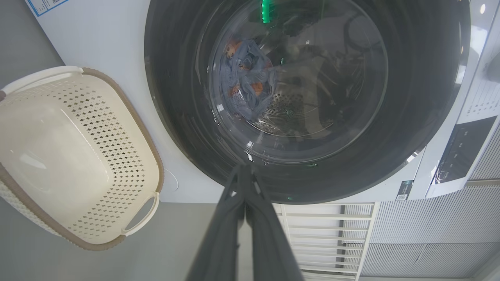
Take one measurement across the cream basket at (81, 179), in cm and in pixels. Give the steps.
Physical size ≈ 28.0 cm
Opposite edges: (81, 68), (81, 247)
Size in the image = 247 − 68 = 179 px
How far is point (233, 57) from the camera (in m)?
0.336
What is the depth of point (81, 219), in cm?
36.0
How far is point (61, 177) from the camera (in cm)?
36.7
